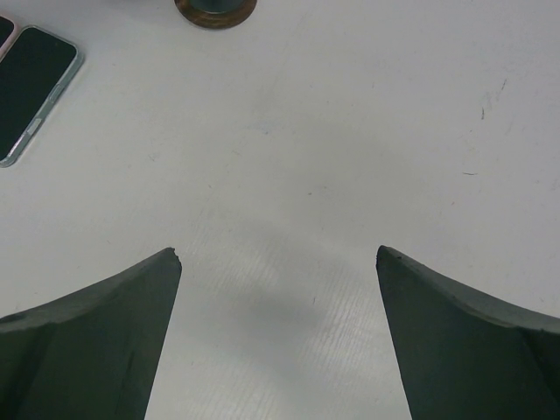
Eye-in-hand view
Q1. How far would my fingertips travel in a straight line to get to the brown disc? Tell me briefly.
A1. I'd put it at 32.5 cm.

Q2. How far ahead along the tool axis is the pink case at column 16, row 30 from the TCP? Tell me briefly.
A2. About 30.7 cm.

